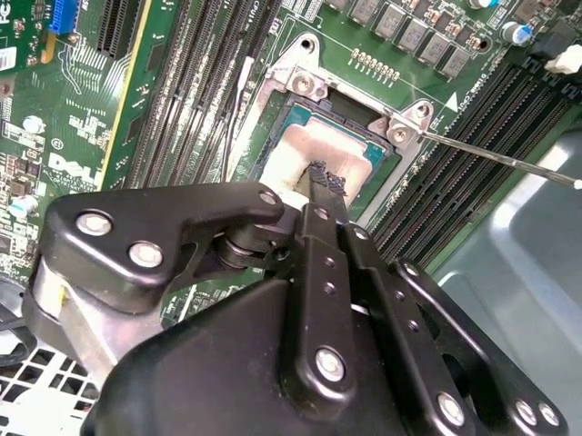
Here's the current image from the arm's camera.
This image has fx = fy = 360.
Estimate the real-world distance between the thin lever at pixel (493, 156) and the cpu at pixel (300, 151).
0.074 m.
How far into the scene is the cpu at pixel (300, 151), counting from the camera?
0.156 m.
Give me the depth of the thin lever at pixel (493, 156).
0.114 m.
What's the distance from my viewpoint to pixel (281, 324)?
0.074 m.
Find which of pixel (71, 100) and pixel (18, 26) lies farther from the camera.
Pixel (71, 100).
